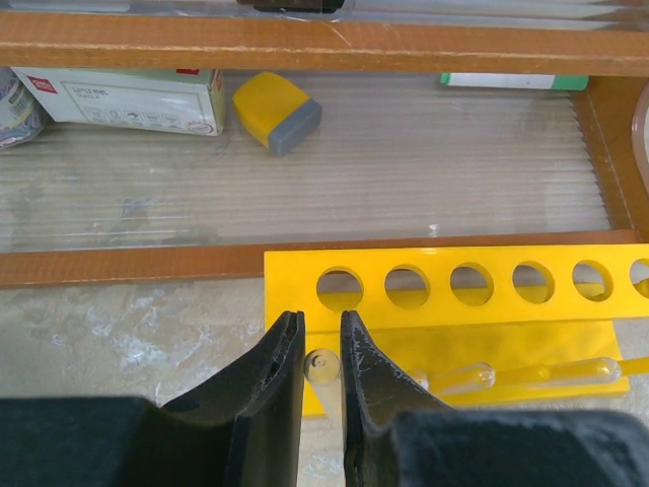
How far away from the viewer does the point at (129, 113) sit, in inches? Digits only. 11.2
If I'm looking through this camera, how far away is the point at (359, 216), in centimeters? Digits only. 31.4
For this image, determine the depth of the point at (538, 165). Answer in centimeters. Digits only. 34.1
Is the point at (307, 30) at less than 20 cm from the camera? Yes
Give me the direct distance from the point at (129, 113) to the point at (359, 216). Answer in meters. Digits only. 0.165
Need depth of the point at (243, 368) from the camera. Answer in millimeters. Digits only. 93
